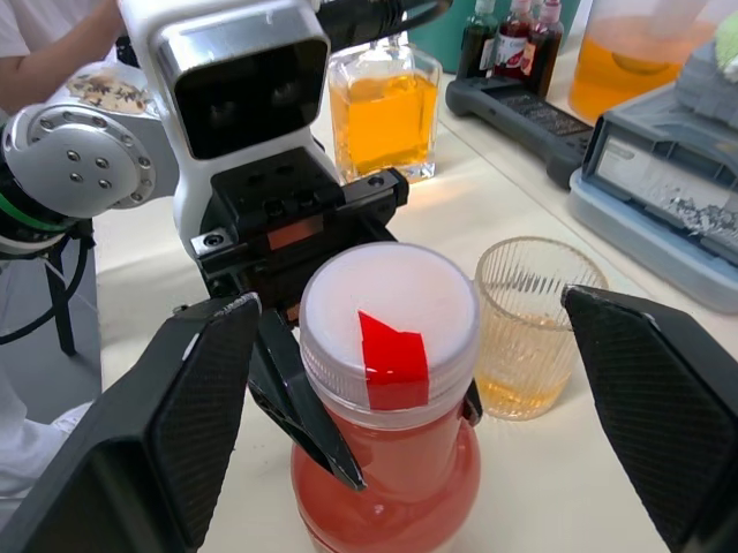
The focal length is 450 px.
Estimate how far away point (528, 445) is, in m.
0.27
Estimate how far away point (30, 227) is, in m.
0.22
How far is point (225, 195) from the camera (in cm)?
13.6
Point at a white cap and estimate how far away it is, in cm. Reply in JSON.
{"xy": [400, 285], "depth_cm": 9.7}
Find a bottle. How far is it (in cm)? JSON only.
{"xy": [480, 31], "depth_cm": 52.7}
